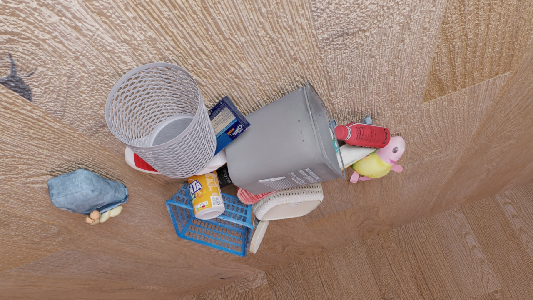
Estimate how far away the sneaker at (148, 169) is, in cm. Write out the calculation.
Edges: (125, 158), (226, 162)
Physical size parallel to the image plane ≈ 23.9 cm
Apparent size = √((226 - 125)² + (162 - 158)²) = 101 px
Focal length ≈ 380 px
Depth = focal length × physical size / apparent size = 380 × 23.9 / 101 = 89.9 cm
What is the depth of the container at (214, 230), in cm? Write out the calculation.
Edges: (165, 203), (252, 230)
Physical size parallel to the image plane ≈ 29.2 cm
Apparent size = √((252 - 165)² + (230 - 203)²) = 91 px
Depth = focal length × physical size / apparent size = 380 × 29.2 / 91 = 121.9 cm
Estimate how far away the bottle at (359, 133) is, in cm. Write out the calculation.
Edges: (334, 131), (390, 138)
Physical size parallel to the image plane ≈ 14.8 cm
Apparent size = √((390 - 334)² + (138 - 131)²) = 56 px
Depth = focal length × physical size / apparent size = 380 × 14.8 / 56 = 100.4 cm
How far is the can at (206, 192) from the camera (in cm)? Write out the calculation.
Edges: (201, 174), (211, 218)
Physical size parallel to the image plane ≈ 12.0 cm
Apparent size = √((211 - 201)² + (218 - 174)²) = 45 px
Depth = focal length × physical size / apparent size = 380 × 12.0 / 45 = 101.3 cm
